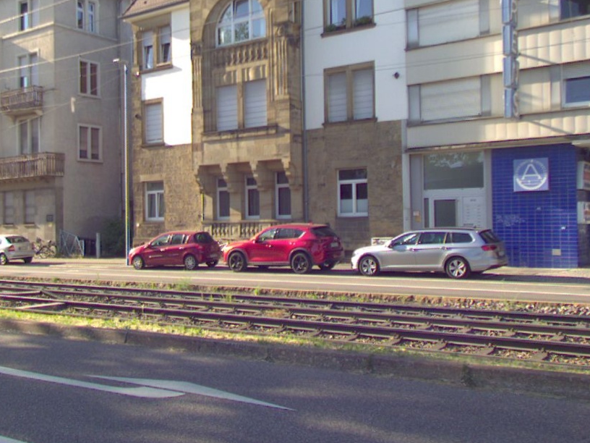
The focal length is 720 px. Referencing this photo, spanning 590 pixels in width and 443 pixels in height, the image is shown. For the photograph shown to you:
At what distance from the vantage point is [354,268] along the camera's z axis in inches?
942

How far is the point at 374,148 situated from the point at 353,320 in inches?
629

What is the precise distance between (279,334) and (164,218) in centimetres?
2309

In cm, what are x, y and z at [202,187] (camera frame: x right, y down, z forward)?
(-414, -147, 3195)

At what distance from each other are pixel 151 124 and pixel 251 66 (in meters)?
7.03

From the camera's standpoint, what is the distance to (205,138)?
31296 mm

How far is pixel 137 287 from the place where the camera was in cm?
1931

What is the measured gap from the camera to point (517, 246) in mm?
25838

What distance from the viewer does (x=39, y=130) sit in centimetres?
3884

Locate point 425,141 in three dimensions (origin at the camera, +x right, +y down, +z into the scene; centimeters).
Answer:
(463, -285, 2726)

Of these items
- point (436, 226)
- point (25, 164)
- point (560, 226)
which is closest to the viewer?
point (560, 226)

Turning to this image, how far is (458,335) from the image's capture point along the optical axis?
34.7ft

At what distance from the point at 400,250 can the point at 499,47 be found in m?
8.12

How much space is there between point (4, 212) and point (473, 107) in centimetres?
2760

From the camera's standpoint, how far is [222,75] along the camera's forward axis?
31068 mm

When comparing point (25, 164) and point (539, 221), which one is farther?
point (25, 164)

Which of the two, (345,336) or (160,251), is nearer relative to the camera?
(345,336)

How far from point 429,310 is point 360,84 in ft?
53.5

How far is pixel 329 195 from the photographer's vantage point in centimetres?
2941

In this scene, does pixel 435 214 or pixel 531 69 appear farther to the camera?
pixel 435 214

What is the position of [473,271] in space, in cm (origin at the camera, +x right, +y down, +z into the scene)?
(509, 139, 2211)

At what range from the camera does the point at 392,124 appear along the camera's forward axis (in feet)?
91.8

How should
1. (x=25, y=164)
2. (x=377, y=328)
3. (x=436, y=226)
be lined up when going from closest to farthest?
(x=377, y=328) < (x=436, y=226) < (x=25, y=164)
